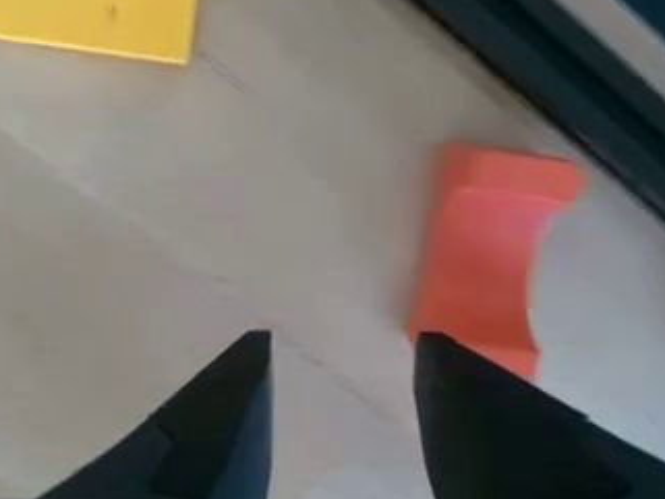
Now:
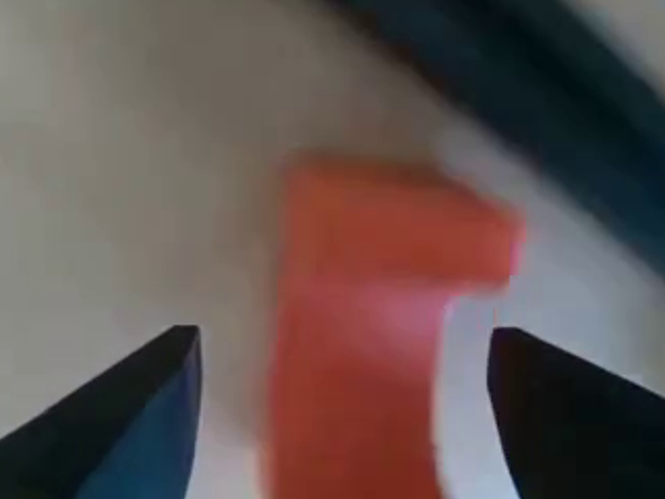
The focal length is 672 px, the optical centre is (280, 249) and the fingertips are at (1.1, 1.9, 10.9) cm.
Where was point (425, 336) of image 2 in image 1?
[523, 235]
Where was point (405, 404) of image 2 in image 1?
[509, 279]
